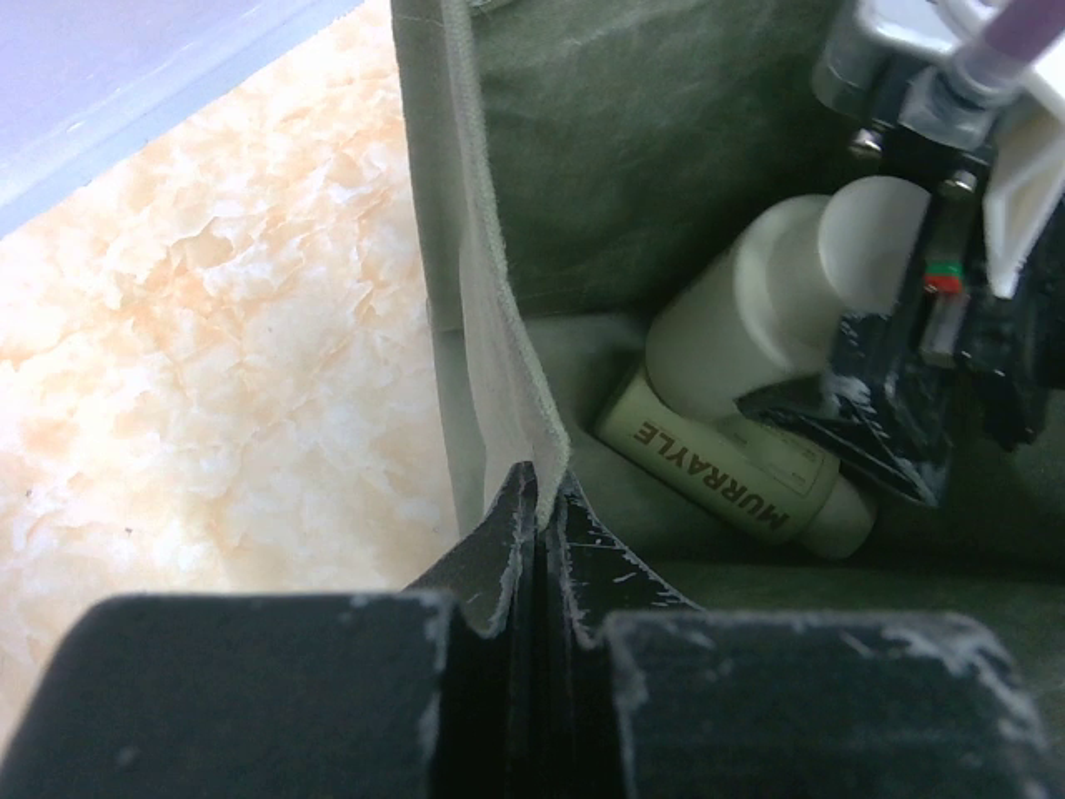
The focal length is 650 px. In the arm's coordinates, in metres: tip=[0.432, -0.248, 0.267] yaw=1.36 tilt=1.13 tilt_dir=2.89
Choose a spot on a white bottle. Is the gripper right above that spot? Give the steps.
White bottle: pixel (766, 310)
Spot straight below the gripper: (545, 484)
Error right in the image ≈ 0.089 m
Error up in the image ≈ 0.075 m
Image right, in the arm's axes = (cos(yaw), sin(yaw)) = (cos(1.36), sin(1.36)) = (0.209, 0.978)
Image up, in the arm's axes = (-sin(yaw), cos(yaw)) = (-0.978, 0.209)
Move = error right * image right + error up * image up = 0.089 * (0.209, 0.978) + 0.075 * (-0.978, 0.209) = (-0.055, 0.103) m
Goal = tip + move = (0.432, -0.248) + (-0.055, 0.103) = (0.377, -0.145) m
Distance to move = sqrt((-0.055)^2 + 0.103^2) = 0.117 m
Lined up (within 0.02 m)? 0.117 >= 0.02, so no
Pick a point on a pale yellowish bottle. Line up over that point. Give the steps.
Pale yellowish bottle: pixel (718, 465)
Spot straight below the gripper: (545, 484)
Error right in the image ≈ 0.102 m
Error up in the image ≈ 0.033 m
Image right, in the arm's axes = (cos(yaw), sin(yaw)) = (cos(1.36), sin(1.36)) = (0.209, 0.978)
Image up, in the arm's axes = (-sin(yaw), cos(yaw)) = (-0.978, 0.209)
Move = error right * image right + error up * image up = 0.102 * (0.209, 0.978) + 0.033 * (-0.978, 0.209) = (-0.011, 0.107) m
Goal = tip + move = (0.432, -0.248) + (-0.011, 0.107) = (0.421, -0.141) m
Distance to move = sqrt((-0.011)^2 + 0.107^2) = 0.108 m
Lined up before moving (within 0.02 m)? 0.108 >= 0.02, so no
